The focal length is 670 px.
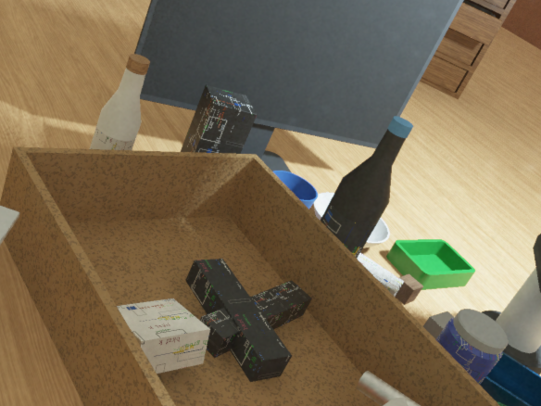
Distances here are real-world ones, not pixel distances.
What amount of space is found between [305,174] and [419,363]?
0.621 metres

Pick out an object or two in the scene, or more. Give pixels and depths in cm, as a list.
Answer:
- box [249, 321]: 85.8 cm
- block [408, 289]: 111.7 cm
- monitor [296, 46]: 118.2 cm

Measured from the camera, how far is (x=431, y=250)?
1.308 metres

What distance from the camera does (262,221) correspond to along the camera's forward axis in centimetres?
106.9

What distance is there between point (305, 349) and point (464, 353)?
0.678 feet

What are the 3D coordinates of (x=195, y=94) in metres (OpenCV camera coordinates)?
(-0.132, -0.190, 1.166)

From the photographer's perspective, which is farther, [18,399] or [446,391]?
[446,391]

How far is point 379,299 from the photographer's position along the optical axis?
0.897 metres

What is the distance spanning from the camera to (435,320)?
1.024 meters

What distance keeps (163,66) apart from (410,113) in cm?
115.1

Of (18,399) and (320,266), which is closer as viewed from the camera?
(18,399)

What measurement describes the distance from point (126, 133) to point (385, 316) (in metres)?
0.444

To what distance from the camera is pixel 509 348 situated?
1075 millimetres

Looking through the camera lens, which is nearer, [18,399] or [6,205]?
[18,399]

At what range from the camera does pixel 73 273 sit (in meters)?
0.709

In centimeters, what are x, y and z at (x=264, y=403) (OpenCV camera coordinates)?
(-0.7, 24.0, 80.3)

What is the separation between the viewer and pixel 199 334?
0.763 metres

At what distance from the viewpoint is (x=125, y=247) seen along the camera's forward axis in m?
0.949
